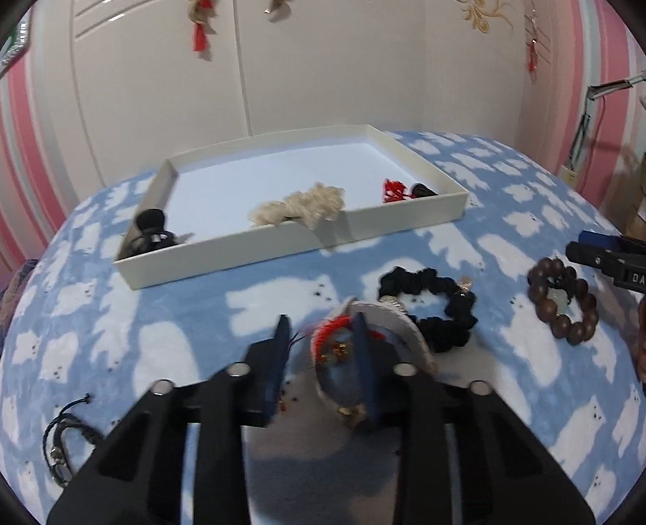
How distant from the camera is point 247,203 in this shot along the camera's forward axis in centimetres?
26.3

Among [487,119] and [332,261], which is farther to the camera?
[487,119]

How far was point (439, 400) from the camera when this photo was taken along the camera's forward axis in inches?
2.42

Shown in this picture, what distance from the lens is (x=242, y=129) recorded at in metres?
0.400

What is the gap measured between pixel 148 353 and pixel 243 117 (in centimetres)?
40.5

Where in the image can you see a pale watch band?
(404, 327)

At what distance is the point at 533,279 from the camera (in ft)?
0.530

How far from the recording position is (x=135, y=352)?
13.4 centimetres

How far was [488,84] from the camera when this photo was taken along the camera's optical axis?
0.457m

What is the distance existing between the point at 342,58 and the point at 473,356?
49.4cm

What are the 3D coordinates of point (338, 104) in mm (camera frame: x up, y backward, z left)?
(302, -423, -30)

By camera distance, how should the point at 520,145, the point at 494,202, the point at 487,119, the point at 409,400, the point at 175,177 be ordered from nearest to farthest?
the point at 409,400 → the point at 494,202 → the point at 175,177 → the point at 487,119 → the point at 520,145

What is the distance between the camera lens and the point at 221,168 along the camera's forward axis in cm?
33.5

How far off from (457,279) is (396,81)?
1.517ft

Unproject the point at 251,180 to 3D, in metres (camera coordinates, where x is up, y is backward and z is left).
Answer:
(0.104, -0.302, 0.089)

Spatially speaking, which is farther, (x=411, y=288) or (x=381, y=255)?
(x=381, y=255)

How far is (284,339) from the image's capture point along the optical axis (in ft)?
0.324

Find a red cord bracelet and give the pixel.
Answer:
[332,327]
